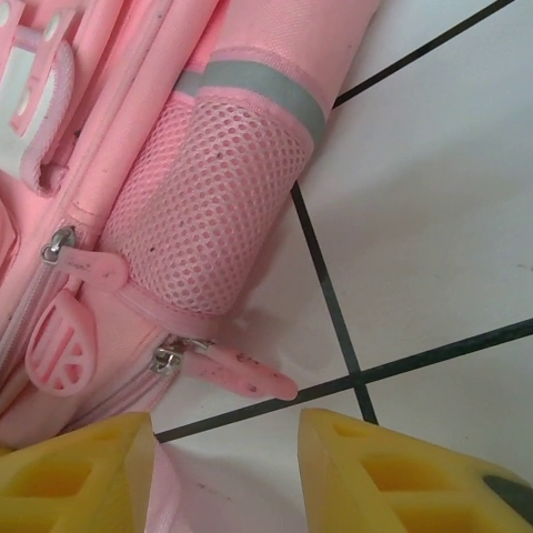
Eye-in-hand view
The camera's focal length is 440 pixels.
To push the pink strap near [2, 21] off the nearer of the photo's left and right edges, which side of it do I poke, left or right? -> right
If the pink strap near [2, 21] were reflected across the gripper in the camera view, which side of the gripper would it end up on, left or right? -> right
